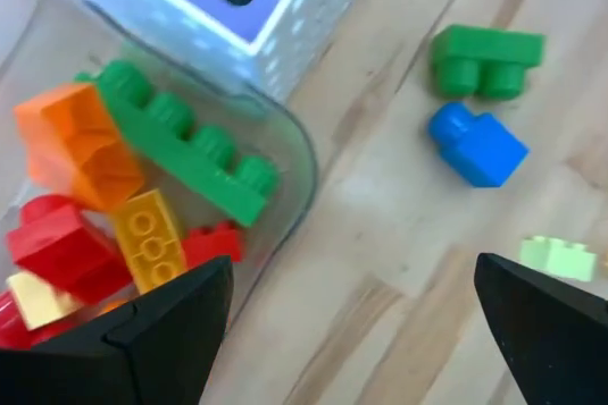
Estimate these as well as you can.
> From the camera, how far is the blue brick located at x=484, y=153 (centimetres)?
Roughly 23.0 cm.
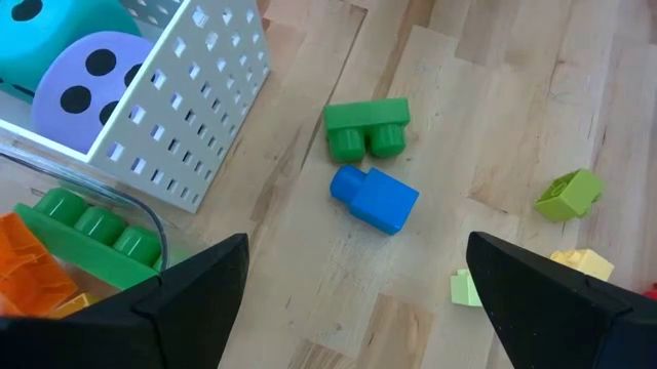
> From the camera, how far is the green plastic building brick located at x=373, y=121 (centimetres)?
Roughly 24.4 cm.
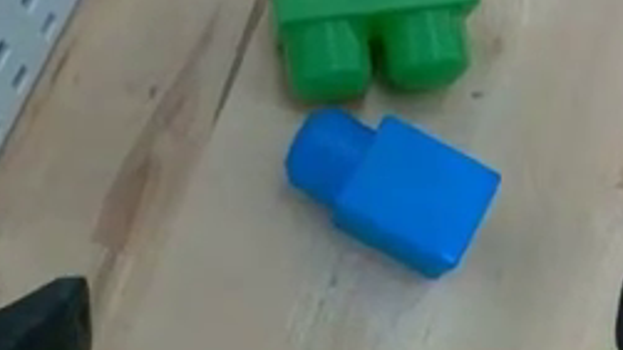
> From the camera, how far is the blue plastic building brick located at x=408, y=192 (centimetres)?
Roughly 22.9 cm.
